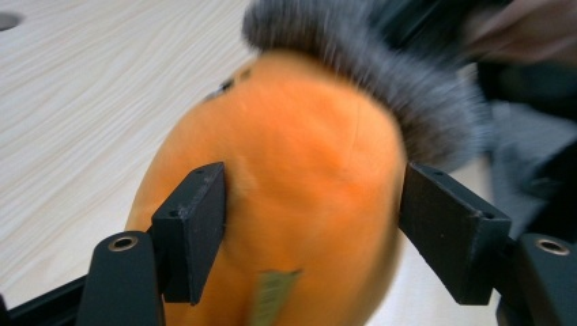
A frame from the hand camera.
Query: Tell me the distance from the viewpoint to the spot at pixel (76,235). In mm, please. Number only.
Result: 178
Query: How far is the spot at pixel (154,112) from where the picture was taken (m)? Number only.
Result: 0.255
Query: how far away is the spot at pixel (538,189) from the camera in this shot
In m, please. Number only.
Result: 1.173
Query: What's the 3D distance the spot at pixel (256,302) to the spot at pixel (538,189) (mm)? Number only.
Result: 1486
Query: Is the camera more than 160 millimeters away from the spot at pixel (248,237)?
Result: No.
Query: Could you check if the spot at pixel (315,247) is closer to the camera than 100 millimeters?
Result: Yes.
